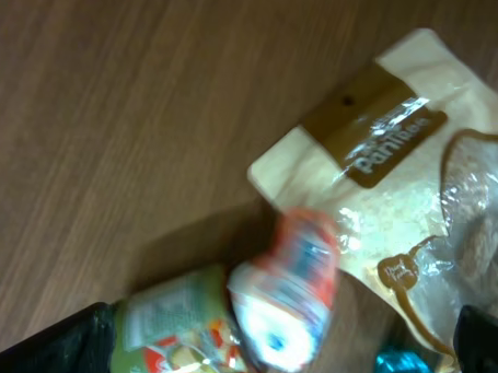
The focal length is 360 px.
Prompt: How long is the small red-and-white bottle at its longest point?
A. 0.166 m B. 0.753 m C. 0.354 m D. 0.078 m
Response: D

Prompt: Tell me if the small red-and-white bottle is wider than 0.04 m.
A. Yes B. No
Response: A

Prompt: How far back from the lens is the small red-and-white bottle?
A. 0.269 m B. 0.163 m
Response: B

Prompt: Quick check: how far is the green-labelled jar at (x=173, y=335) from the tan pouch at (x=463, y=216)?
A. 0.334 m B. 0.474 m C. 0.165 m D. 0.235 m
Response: C

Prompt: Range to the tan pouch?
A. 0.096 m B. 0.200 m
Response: B

